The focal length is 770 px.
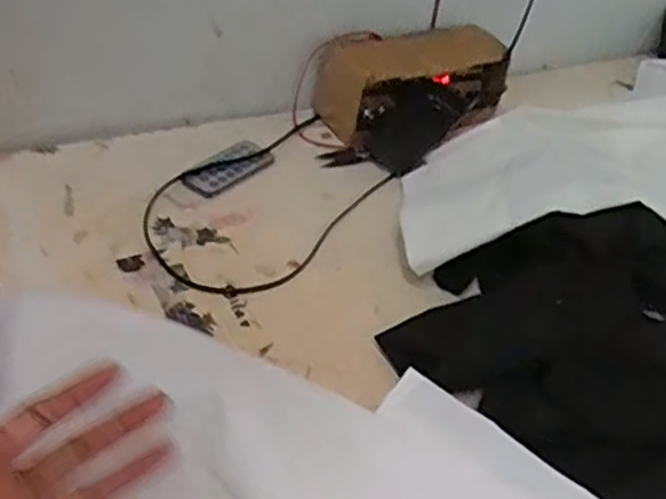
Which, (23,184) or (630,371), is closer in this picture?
(630,371)

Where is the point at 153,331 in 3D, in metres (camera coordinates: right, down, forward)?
(-0.113, 0.051, 0.487)

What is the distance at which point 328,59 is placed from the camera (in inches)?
27.40

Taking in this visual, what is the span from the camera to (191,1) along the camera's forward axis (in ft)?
1.965

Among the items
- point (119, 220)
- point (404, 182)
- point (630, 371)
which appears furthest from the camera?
point (404, 182)

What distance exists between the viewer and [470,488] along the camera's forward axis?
421mm

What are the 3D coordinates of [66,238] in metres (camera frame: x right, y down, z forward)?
(-0.195, -0.008, 0.567)

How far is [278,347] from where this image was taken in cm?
51.9

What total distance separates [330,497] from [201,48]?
0.410 meters

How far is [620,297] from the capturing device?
493mm

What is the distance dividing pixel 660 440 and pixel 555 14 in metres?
0.450

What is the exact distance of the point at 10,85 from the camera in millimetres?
561

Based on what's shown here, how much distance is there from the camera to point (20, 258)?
55.5 cm

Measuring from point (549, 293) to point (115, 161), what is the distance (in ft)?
1.169

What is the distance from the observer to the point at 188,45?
64.2 cm

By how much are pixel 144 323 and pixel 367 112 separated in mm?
298

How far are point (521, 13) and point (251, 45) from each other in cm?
24.3

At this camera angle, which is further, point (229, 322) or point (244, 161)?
point (244, 161)

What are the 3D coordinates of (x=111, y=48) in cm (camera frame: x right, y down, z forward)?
(-16.7, -15.3, 58.6)

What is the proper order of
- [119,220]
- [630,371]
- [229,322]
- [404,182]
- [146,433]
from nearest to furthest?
1. [146,433]
2. [630,371]
3. [229,322]
4. [119,220]
5. [404,182]

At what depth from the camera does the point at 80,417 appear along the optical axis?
1.128ft

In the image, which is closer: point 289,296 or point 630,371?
point 630,371

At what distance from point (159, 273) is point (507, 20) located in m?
0.387
